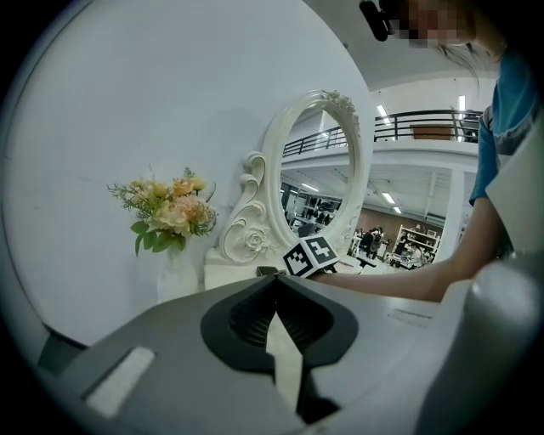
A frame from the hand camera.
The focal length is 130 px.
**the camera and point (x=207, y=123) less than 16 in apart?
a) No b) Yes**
b

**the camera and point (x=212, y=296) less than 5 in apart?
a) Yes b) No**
a

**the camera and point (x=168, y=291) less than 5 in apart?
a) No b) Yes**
a

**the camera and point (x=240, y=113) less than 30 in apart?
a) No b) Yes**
b

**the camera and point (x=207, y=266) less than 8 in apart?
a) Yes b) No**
b

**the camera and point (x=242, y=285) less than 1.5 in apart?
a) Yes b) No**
b

